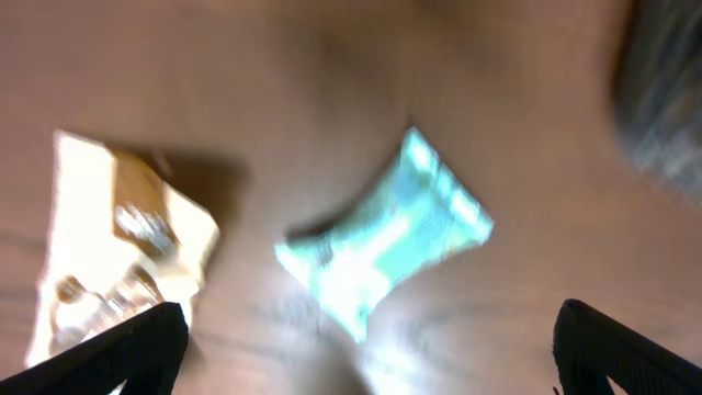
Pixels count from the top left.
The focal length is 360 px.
If an object at the centre and the tan twisted packet at x=133, y=234 were listed from left to right, would the tan twisted packet at x=133, y=234 be listed after or before the centre object? before
If someone behind the camera can't find the tan twisted packet at x=133, y=234, should I say check to the right or left of the teal packet at x=420, y=219? left
